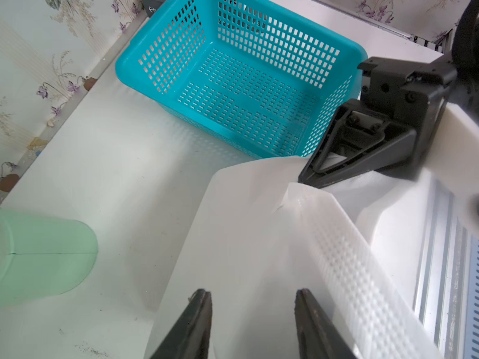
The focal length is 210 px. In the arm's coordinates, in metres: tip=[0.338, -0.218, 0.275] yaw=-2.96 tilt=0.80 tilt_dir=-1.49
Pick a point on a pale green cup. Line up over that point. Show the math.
Pale green cup: pixel (37, 255)
Where the gripper would land: (237, 268)
Gap right in the image: about -0.227 m
Gap up in the image: about 0.018 m
Image right, in the arm's axes = (cos(yaw), sin(yaw)) = (cos(-2.96), sin(-2.96)) = (-0.984, -0.181)
Image up, in the arm's axes = (-sin(yaw), cos(yaw)) = (0.181, -0.984)
Move = gap right * image right + gap up * image up = -0.227 * (-0.984, -0.181) + 0.018 * (0.181, -0.984) = (0.227, 0.023) m
Target = tip + move = (0.338, -0.218) + (0.227, 0.023) = (0.565, -0.195) m
Distance to move = sqrt(0.227^2 + 0.023^2) = 0.228 m
Lined up before moving (within 0.02 m)? 0.228 >= 0.02, so no
